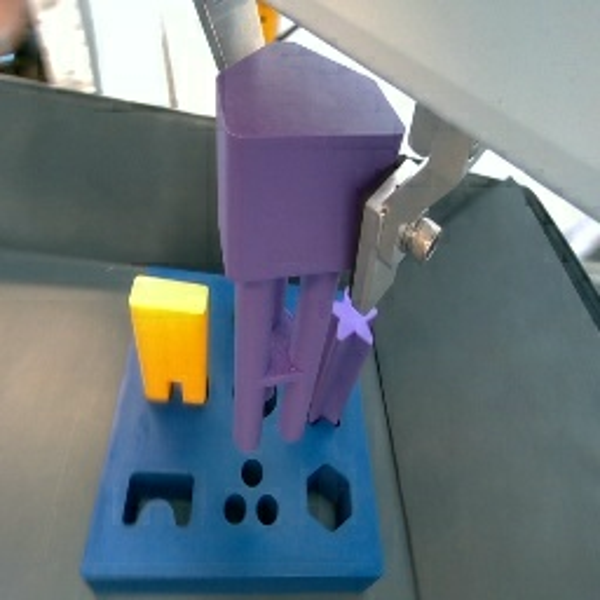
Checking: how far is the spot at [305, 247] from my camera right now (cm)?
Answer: 12.8 cm
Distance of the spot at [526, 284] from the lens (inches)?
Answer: 14.7 in
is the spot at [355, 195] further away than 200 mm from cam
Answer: nope
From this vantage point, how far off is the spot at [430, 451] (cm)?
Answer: 37.5 cm
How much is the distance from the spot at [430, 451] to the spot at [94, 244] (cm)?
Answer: 42.7 cm
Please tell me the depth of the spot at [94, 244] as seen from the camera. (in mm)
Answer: 449 mm
